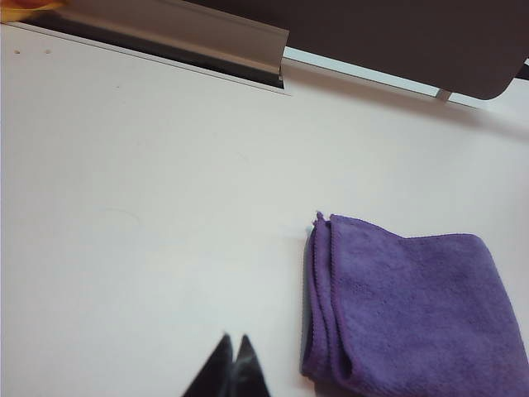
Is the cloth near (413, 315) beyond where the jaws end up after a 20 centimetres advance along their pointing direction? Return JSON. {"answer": false}
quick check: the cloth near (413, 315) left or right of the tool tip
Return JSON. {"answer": "right"}
